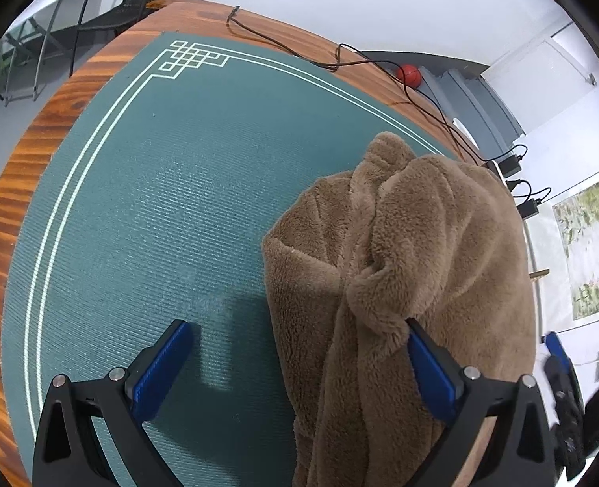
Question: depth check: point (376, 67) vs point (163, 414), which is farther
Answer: Point (376, 67)

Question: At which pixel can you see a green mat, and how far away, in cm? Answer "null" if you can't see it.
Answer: (140, 220), 12 cm

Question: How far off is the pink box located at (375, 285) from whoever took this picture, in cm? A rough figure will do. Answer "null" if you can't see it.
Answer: null

